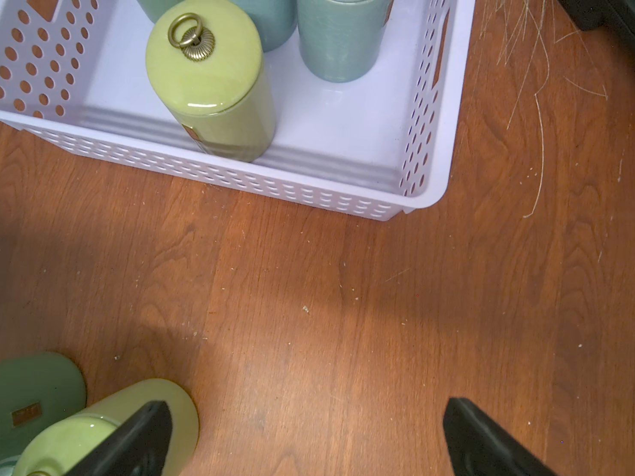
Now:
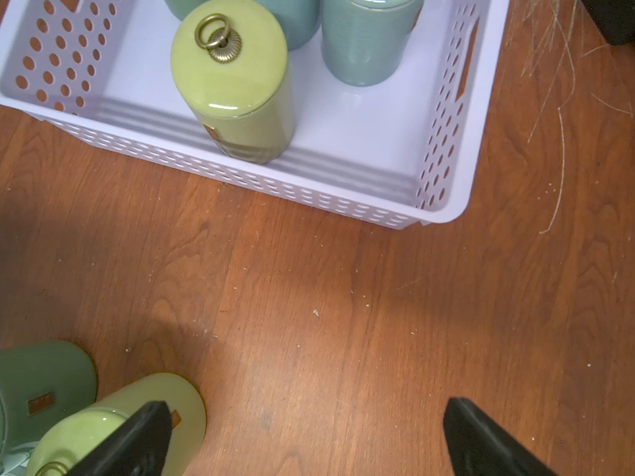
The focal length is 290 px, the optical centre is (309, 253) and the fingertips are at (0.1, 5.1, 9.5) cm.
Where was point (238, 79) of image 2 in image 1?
[213, 77]
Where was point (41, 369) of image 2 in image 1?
[27, 380]
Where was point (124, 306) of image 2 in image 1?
[112, 313]
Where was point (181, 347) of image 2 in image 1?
[170, 352]
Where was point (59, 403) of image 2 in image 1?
[46, 413]
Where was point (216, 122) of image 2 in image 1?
[194, 121]
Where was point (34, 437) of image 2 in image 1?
[19, 450]
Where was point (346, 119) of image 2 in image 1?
[327, 116]
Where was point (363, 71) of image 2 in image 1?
[341, 67]
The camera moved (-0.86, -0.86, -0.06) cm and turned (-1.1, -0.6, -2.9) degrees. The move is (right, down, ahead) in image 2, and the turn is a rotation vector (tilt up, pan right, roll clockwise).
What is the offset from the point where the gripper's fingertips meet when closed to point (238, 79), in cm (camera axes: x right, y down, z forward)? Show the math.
Match in image 1: (213, 77)
Lens distortion: small
With the camera's turn undone = (213, 77) rotated by (1.1, 0.6, 2.9) degrees = (224, 65)
Shift in x = 224 − 238 = -14 px
Pixels from centre = 224 − 309 = -85 px
Depth = (focal length × move right − pixels from centre × move ahead) / shift = (290 × (-0.86) − (-85) × (-0.06)) / (-14) = (-249.4 − 5.1) / (-14) = -254.5 / (-14) = 18.2 cm
Right of the camera ≈ -4.4 cm
Down from the camera ≈ -10.2 cm
Offset = (right, down, depth) − fingertips = (-4.4, -10.2, 18.2) − (0.1, 5.1, 9.5) = (-4.5, -15.3, 8.7) cm
Between the fingers? no
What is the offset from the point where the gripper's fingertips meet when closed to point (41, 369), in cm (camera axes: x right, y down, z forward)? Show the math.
Match in image 1: (27, 380)
Lens distortion: small
With the camera's turn undone = (27, 380) rotated by (1.1, 0.6, 2.9) degrees = (29, 358)
Shift in x = 29 − 41 = -12 px
Pixels from centre = 29 − 309 = -280 px
Depth = (focal length × move right − pixels from centre × move ahead) / shift = (290 × (-0.86) − (-280) × (-0.06)) / (-12) = (-249.4 − 16.8) / (-12) = -266.2 / (-12) = 22.2 cm
Right of the camera ≈ -20.5 cm
Down from the camera ≈ 8.4 cm
Offset = (right, down, depth) − fingertips = (-20.5, 8.4, 22.2) − (0.1, 5.1, 9.5) = (-20.6, 3.3, 12.7) cm
Between the fingers? no
